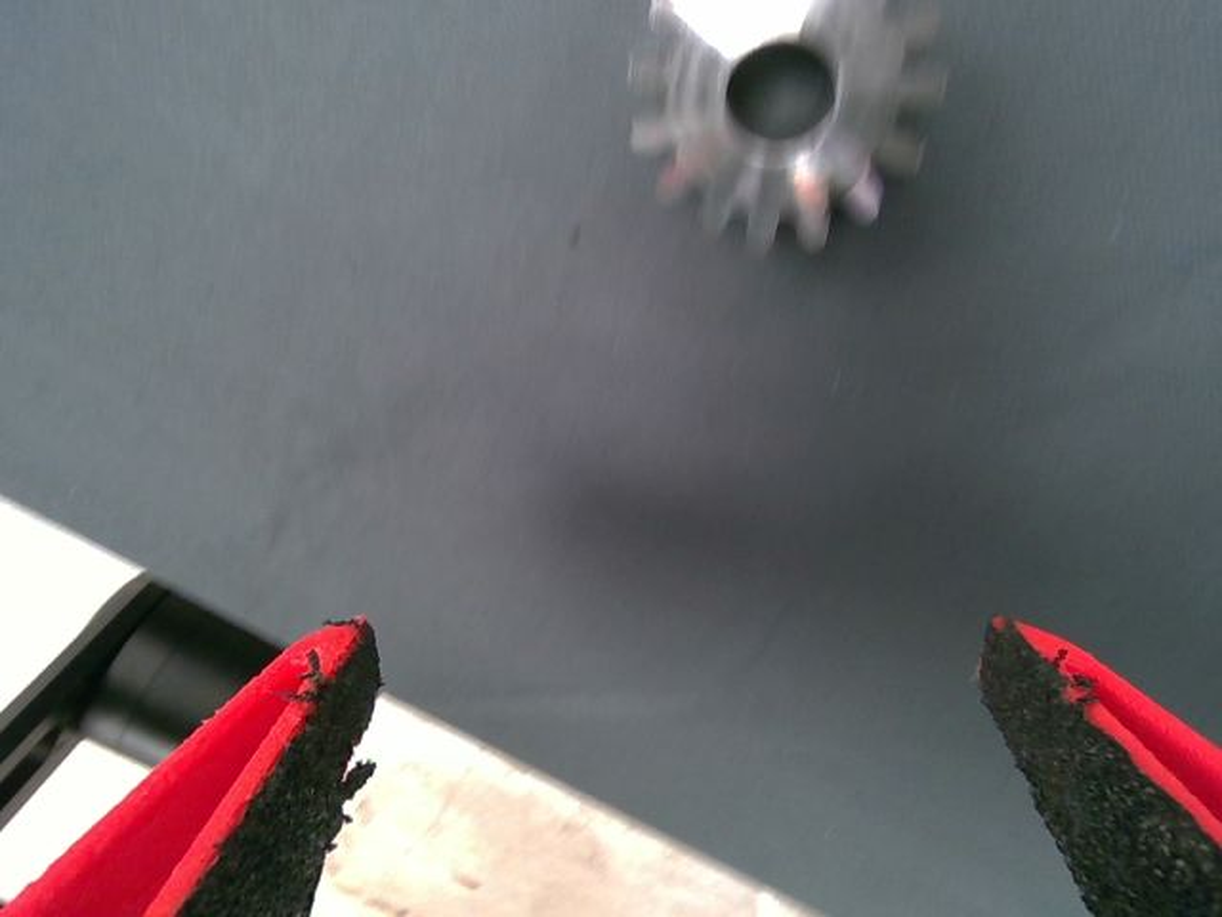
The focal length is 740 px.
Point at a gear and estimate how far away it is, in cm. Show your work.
Location: (787, 119)
Edges: (632, 126), (907, 126)
Span in the image = 907 - 632 = 275 px
Actual span ≈ 4.4 cm
Depth = focal length * actual span / span in the image = 740 * 4.4 / 275 = 11.8 cm
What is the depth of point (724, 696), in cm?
19.3
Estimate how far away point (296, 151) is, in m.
0.14
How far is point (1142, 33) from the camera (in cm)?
10.7
